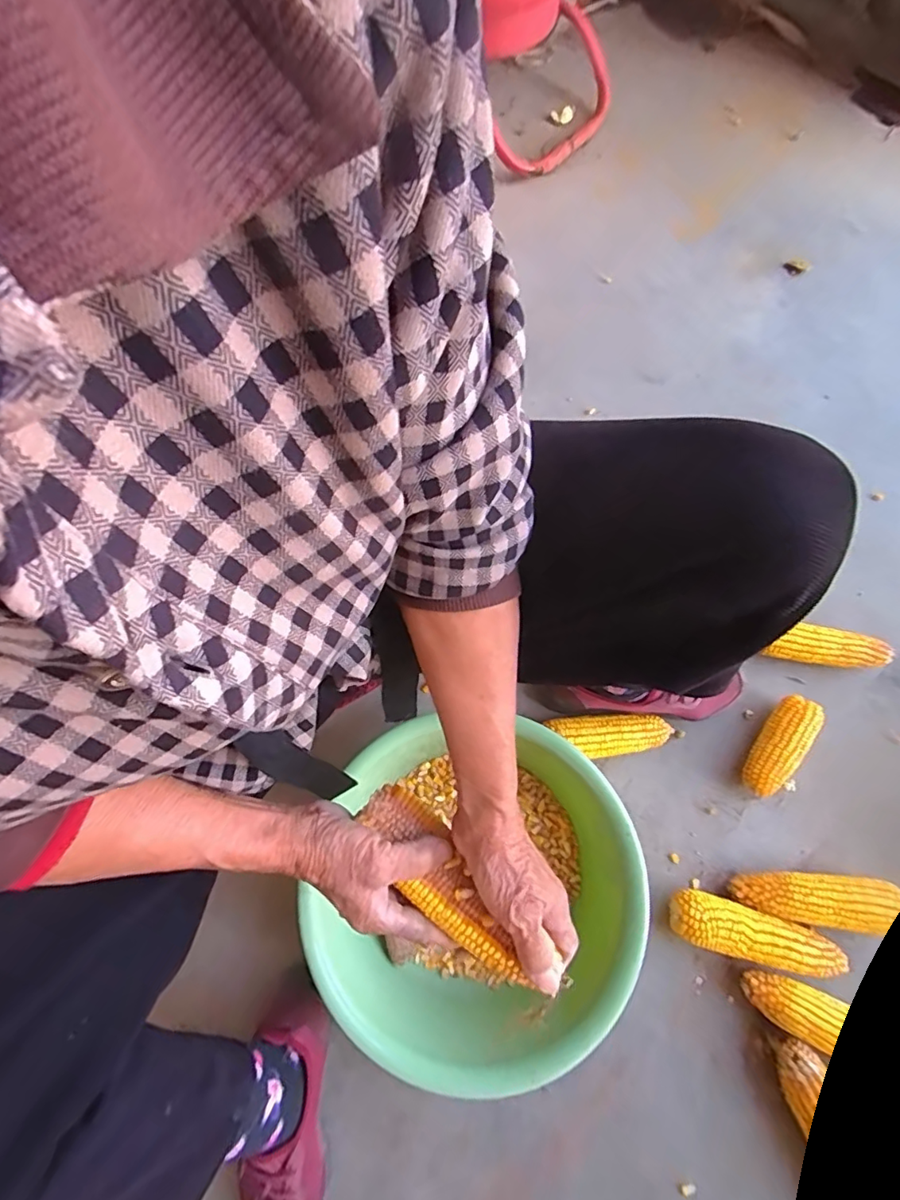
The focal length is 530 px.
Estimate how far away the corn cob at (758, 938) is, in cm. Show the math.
Edge pixels: (667, 907), (849, 969)
Physical size ~ 21.7 cm
Size in the image = sqrt((849 - 667)**2 + (969 - 907)**2) = 192 px
Distance = focal length * physical size / size in the image = 530 * 21.7 / 192 = 59.9 cm
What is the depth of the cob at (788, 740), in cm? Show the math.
Edge pixels: (807, 699), (754, 795)
Physical size ~ 13.8 cm
Size in the image = sqrt((807 - 754)**2 + (795 - 699)**2) = 110 px
Distance = focal length * physical size / size in the image = 530 * 13.8 / 110 = 66.5 cm
